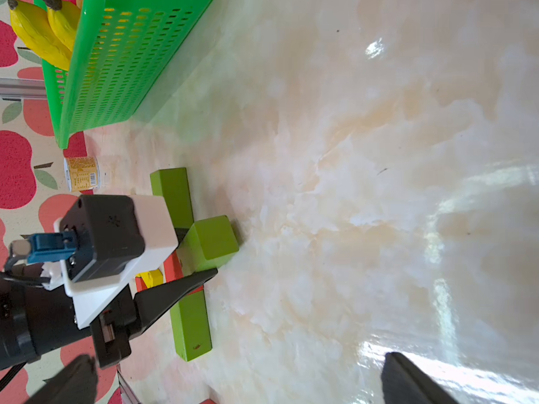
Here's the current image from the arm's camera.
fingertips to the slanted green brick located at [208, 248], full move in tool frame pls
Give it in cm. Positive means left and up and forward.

+2.2, -4.0, +12.2

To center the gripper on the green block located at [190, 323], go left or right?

left

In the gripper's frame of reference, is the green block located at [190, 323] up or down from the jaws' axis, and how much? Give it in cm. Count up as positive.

-15.0

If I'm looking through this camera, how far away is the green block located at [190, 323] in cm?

30.3

